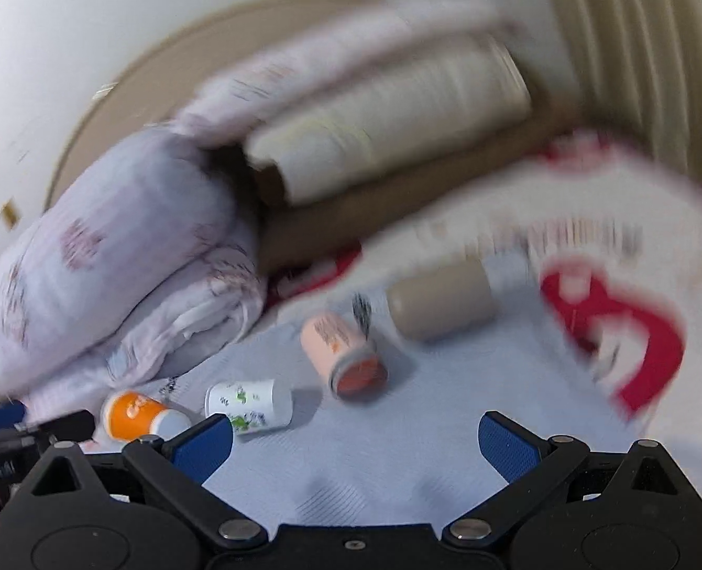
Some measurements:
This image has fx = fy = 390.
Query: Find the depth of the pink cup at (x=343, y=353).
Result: about 14.4 inches
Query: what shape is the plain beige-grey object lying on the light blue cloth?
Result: roughly cylindrical
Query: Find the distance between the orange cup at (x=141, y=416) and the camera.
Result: about 16.6 inches
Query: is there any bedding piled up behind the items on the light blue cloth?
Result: Yes, folded or rolled bedding is piled up behind them.
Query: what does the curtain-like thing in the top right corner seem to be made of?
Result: It looks like beige fabric hanging in folds.
